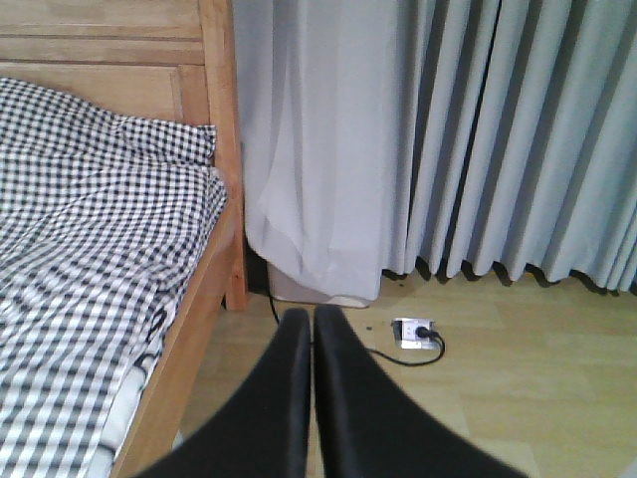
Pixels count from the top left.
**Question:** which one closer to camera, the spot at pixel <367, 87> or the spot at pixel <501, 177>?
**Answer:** The spot at pixel <367, 87>

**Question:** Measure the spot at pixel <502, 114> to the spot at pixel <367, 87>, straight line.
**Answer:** ~0.44 m

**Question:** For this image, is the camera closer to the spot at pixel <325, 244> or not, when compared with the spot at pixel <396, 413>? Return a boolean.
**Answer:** False

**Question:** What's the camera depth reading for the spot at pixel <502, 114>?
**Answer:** ~1.42 m

